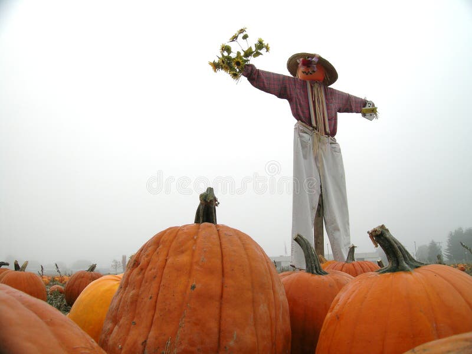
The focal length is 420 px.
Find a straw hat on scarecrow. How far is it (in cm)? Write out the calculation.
Pixel: (315, 61)
Edge pixels: (288, 58), (337, 74)
Apparent span = sqrt((337 - 288)^2 + (74 - 58)^2) = 52 px
True span ≈ 39.6 cm
Depth = focal length * true span / apparent span = 420 * 39.6 / 52 = 319.8 cm
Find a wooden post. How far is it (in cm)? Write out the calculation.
Pixel: (319, 229)
Edge pixels: (319, 253), (320, 194)
Apparent span = sqrt((320 - 319)^2 + (253 - 194)^2) = 59 px
True span ≈ 44.4 cm
Depth = focal length * true span / apparent span = 420 * 44.4 / 59 = 316.1 cm
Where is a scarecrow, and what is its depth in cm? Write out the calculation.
Pixel: (314, 146)
Edge pixels: (302, 52), (336, 259)
Apparent span = sqrt((336 - 302)^2 + (259 - 52)^2) = 210 px
True span ≈ 154.5 cm
Depth = focal length * true span / apparent span = 420 * 154.5 / 210 = 309.0 cm
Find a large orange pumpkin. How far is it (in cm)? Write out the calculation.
Pixel: (94, 304)
Edge pixels: (82, 328), (110, 274)
Apparent span = sqrt((110 - 82)^2 + (328 - 274)^2) = 61 px
True span ≈ 24.7 cm
Depth = focal length * true span / apparent span = 420 * 24.7 / 61 = 170.1 cm
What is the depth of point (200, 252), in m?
1.37
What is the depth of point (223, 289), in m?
1.32
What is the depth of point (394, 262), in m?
1.35
